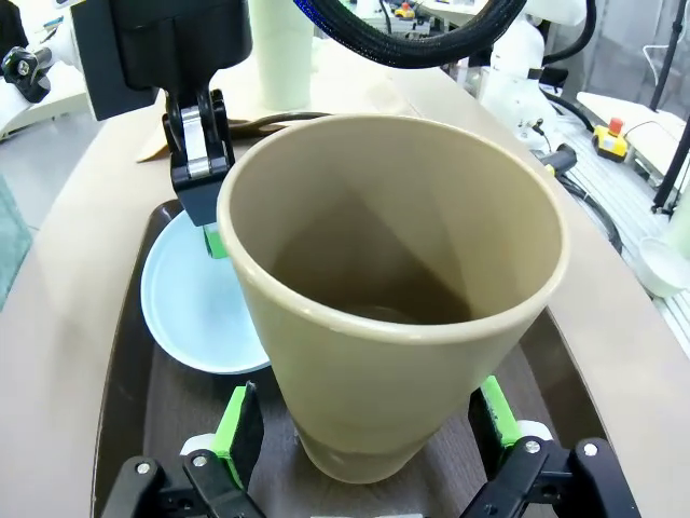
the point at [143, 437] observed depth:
197 mm
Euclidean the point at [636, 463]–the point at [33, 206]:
2589 mm
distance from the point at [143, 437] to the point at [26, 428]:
99 mm
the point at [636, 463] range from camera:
185 mm
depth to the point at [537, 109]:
733 mm
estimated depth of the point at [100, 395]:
215 mm
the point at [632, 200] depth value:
668 mm
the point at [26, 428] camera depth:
187 mm
